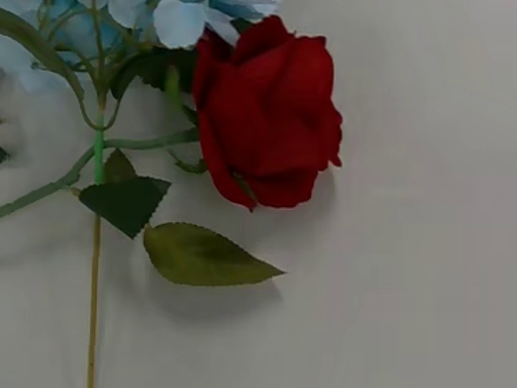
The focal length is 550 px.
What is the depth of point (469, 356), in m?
0.245
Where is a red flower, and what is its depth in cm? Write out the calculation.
Location: (268, 113)
Opposite edges: (255, 25), (282, 206)
Apparent size = sqrt((282 - 255)**2 + (206 - 25)**2) = 183 px
True size ~ 8.6 cm
Distance = focal length * true size / apparent size = 550 * 8.6 / 183 = 25.8 cm
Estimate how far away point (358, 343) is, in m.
0.259
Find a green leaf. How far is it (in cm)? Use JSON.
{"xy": [174, 251], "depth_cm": 27.7}
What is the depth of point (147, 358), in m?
0.284
